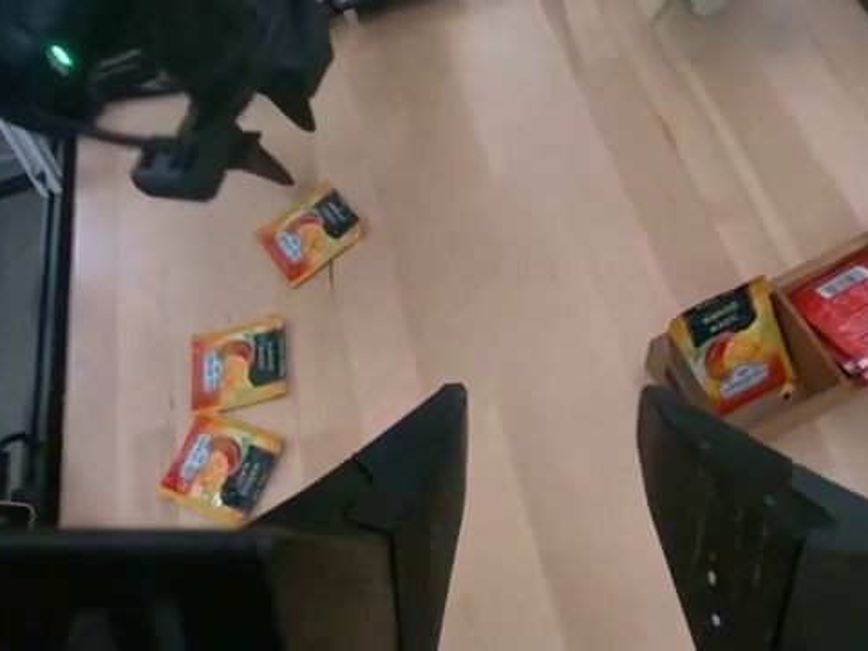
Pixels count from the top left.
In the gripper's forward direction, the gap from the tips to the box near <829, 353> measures 213 mm.
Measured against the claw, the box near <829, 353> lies right.
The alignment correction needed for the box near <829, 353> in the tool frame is 177 mm to the right and 80 mm down.
